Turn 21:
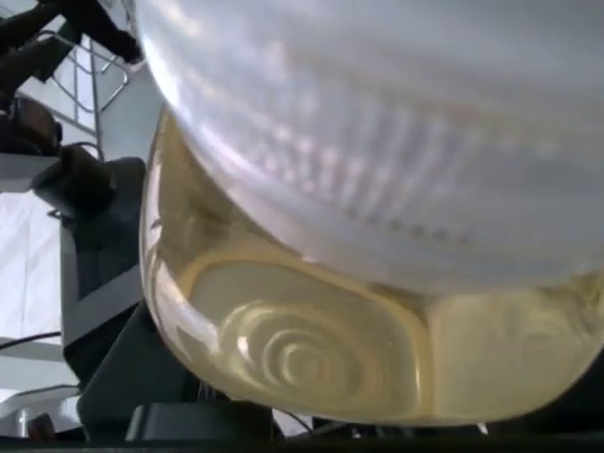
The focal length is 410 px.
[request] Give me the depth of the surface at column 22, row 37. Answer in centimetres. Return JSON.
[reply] {"value_cm": 45.8}
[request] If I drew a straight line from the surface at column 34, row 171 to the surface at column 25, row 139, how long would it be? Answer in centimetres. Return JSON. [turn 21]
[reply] {"value_cm": 4.5}
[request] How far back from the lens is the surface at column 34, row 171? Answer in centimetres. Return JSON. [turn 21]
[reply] {"value_cm": 53.5}
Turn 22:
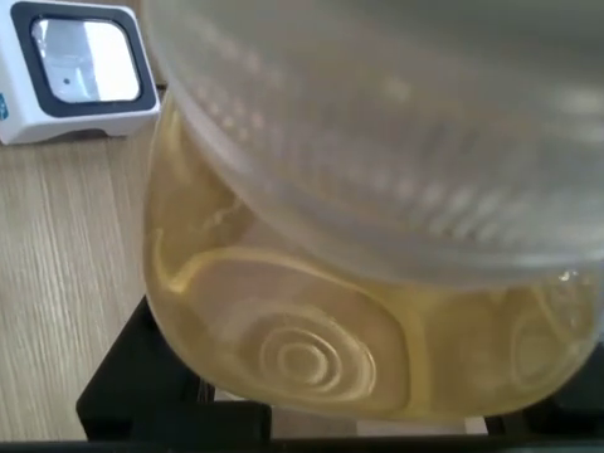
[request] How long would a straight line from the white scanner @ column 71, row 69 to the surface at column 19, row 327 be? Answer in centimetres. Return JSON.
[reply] {"value_cm": 19.9}
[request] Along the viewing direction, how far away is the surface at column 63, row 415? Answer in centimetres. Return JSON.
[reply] {"value_cm": 31.9}
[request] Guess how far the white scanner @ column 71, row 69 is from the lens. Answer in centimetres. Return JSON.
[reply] {"value_cm": 30.2}
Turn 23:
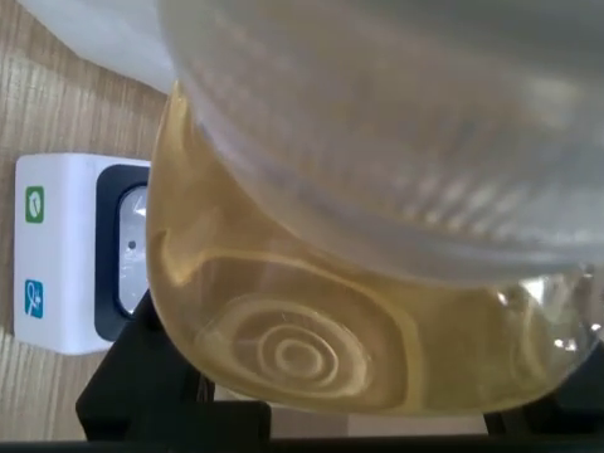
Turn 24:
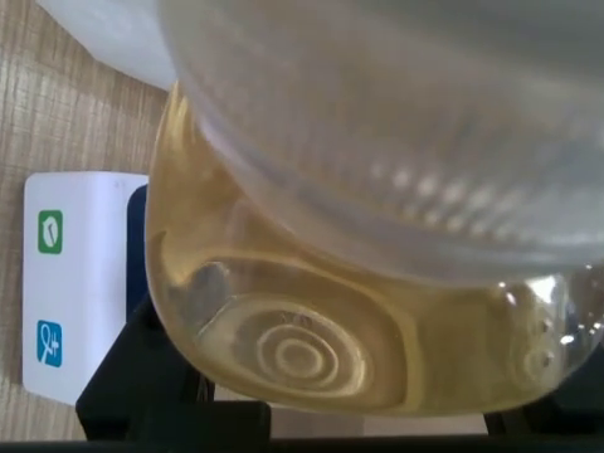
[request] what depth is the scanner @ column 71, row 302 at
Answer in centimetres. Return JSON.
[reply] {"value_cm": 15.4}
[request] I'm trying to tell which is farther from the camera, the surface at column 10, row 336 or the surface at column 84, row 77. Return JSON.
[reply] {"value": "surface at column 84, row 77"}
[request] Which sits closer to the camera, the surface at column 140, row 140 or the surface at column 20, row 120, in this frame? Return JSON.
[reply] {"value": "surface at column 20, row 120"}
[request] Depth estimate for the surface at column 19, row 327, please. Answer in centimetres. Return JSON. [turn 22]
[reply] {"value_cm": 30.5}
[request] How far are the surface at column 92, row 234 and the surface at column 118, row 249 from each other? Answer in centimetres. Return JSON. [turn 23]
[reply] {"value_cm": 1.4}
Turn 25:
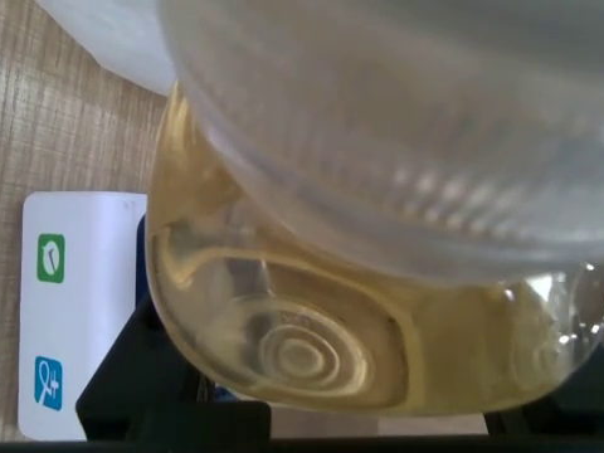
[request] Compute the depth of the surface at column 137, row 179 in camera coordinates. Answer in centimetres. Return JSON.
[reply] {"value_cm": 20.0}
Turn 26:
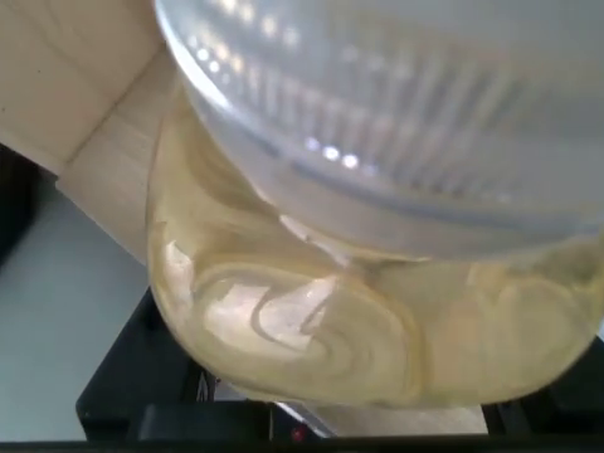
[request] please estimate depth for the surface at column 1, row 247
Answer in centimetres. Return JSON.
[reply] {"value_cm": 149.7}
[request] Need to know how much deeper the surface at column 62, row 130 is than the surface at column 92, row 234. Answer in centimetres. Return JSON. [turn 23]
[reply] {"value_cm": 4.0}
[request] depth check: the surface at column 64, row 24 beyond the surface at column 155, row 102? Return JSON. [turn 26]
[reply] {"value": false}
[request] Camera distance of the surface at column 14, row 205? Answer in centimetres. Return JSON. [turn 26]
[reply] {"value_cm": 149.7}
